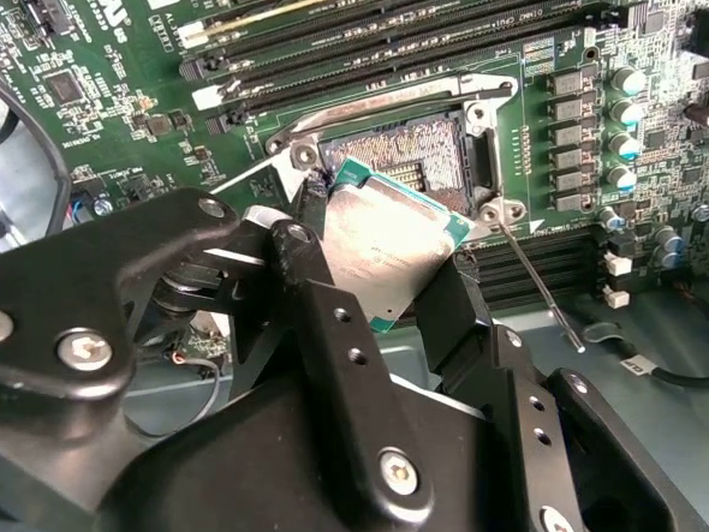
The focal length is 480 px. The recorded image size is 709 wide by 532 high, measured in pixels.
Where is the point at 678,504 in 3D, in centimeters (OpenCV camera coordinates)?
(5.7, 4.2, 8.4)

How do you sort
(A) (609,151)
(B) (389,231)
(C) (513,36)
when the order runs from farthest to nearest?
(A) (609,151) > (C) (513,36) > (B) (389,231)

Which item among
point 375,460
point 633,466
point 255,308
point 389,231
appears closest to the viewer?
point 375,460

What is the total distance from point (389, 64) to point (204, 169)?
0.294 ft

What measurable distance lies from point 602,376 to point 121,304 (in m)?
0.21

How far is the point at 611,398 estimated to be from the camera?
8.01 inches

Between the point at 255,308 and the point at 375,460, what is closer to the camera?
the point at 375,460

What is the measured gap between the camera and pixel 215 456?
60mm

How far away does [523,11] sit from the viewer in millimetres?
167

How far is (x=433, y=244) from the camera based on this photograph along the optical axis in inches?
5.83

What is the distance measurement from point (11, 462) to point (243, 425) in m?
0.03

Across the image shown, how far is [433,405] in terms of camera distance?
0.291ft

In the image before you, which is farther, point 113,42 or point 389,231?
point 113,42

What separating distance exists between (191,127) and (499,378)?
157 mm

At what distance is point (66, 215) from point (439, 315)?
6.24 inches

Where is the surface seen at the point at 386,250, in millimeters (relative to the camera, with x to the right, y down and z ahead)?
(10, -5, 146)

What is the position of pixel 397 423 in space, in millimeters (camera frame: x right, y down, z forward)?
(6, 23, 71)

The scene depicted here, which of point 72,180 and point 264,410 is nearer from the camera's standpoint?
point 264,410

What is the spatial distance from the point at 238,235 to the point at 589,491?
0.09m

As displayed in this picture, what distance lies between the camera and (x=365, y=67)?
0.583 ft

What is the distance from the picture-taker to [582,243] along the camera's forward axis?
0.729 ft

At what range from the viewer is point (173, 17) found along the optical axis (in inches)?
6.74

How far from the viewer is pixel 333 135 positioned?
0.636 feet
